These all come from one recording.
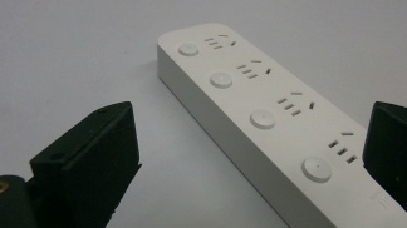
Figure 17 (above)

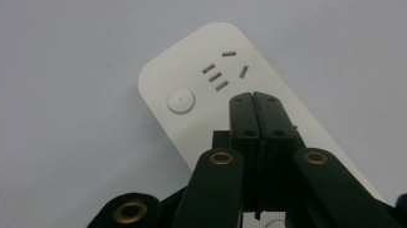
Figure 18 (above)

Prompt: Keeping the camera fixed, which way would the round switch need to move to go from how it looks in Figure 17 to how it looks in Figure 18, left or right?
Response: left

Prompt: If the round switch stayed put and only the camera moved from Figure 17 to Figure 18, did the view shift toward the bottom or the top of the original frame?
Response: the bottom

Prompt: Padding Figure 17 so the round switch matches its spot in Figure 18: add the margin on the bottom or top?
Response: bottom

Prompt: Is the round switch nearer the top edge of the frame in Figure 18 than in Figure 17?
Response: yes

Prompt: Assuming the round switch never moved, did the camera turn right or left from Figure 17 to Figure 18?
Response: right

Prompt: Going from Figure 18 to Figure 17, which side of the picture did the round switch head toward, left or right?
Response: right

